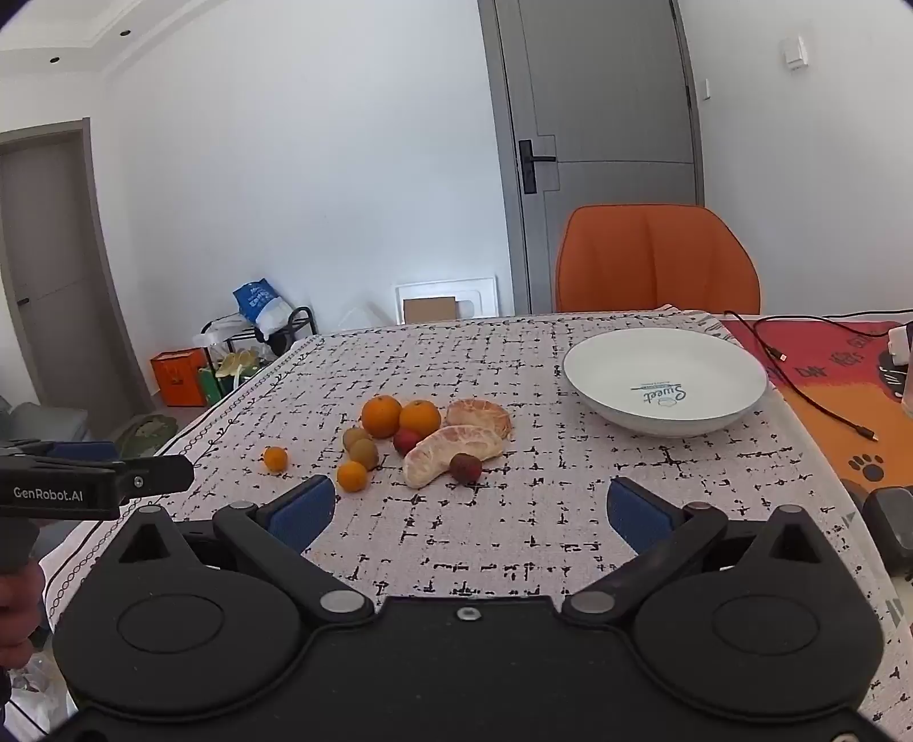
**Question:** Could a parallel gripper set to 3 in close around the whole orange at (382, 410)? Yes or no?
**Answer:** yes

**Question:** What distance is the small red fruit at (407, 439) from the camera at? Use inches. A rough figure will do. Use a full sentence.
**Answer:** The small red fruit at (407, 439) appears at a camera distance of 14 in.

